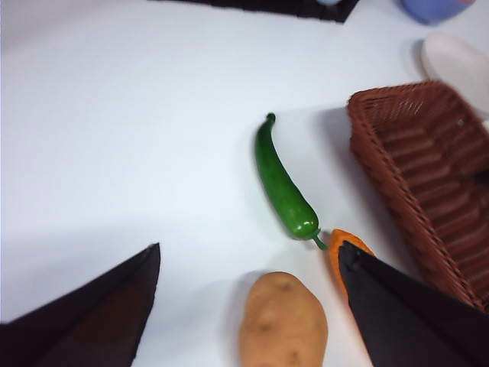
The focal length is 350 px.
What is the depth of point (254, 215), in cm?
35.6
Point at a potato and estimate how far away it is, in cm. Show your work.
Position in the image: (284, 322)
Edge pixels: (242, 319), (326, 319)
Apparent size = 326 - 242 = 84 px
Real size ≈ 6.2 cm
Distance from the camera = focal length * real size / apparent size = 350 * 6.2 / 84 = 25.8 cm
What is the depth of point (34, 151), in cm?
31.0
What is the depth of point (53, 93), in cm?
34.5
